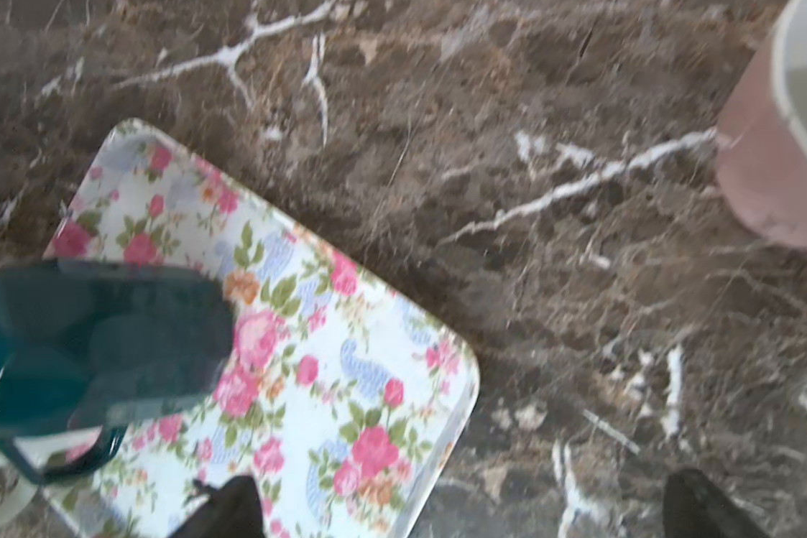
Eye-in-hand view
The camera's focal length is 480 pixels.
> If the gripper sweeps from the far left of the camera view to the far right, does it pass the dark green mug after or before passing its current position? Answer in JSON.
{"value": "before"}
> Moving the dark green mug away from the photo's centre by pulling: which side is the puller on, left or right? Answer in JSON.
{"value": "left"}
